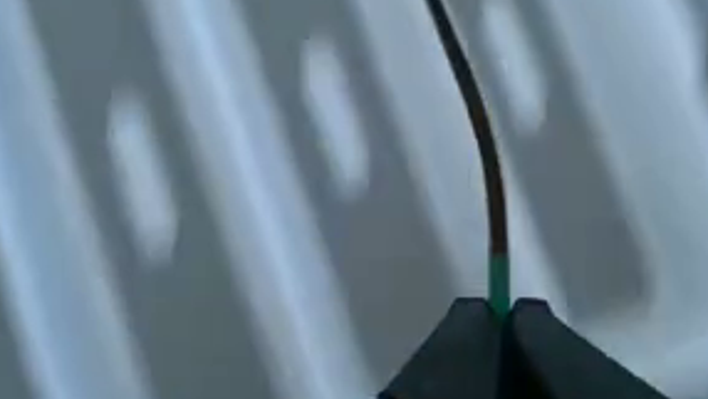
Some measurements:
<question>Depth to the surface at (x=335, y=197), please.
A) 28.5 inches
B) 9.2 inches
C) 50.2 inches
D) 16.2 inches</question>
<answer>B</answer>
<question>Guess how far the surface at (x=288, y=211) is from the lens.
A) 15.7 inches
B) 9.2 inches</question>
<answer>B</answer>
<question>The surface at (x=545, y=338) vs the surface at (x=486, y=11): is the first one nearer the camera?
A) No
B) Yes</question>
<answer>B</answer>
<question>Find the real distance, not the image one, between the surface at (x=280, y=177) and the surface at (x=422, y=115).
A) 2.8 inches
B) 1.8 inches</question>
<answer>B</answer>
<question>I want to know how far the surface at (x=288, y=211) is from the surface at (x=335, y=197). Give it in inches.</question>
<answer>0.6 inches</answer>
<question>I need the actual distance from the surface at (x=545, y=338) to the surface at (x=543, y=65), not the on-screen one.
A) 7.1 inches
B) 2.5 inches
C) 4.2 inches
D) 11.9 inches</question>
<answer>A</answer>
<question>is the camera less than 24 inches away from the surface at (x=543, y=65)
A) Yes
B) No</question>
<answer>A</answer>
